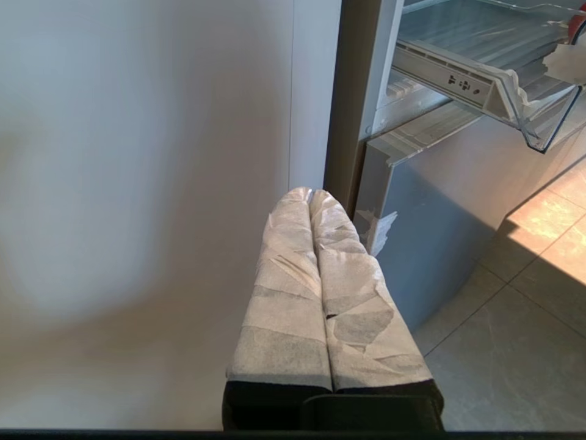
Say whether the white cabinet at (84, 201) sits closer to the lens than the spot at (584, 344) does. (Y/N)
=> Y
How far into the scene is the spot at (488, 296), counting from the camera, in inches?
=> 50.7
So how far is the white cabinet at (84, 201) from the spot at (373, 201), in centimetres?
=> 37.5
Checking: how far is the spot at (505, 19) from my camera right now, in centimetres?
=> 74.6
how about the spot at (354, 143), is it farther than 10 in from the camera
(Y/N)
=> Y
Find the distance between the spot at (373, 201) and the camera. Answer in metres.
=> 0.567
